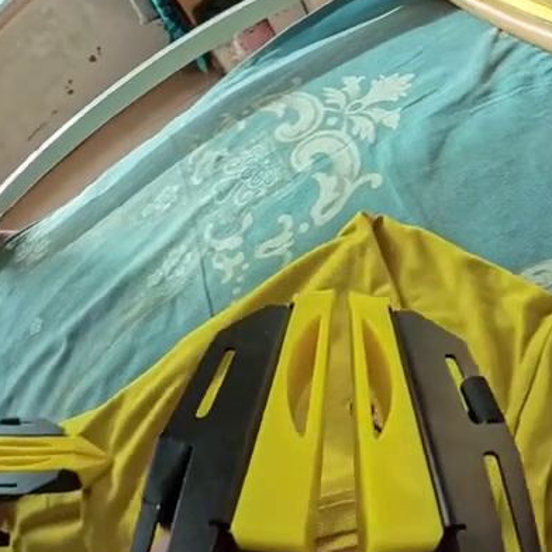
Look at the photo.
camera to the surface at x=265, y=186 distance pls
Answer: About 41.5 cm from the camera.
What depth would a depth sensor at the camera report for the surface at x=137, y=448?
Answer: I'd say 28.5 cm.
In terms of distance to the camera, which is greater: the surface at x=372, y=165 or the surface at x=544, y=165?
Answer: The surface at x=372, y=165, I'd say.
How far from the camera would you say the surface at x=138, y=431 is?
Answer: Approximately 29.2 cm.
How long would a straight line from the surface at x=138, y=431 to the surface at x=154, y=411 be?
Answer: Roughly 2.1 cm.
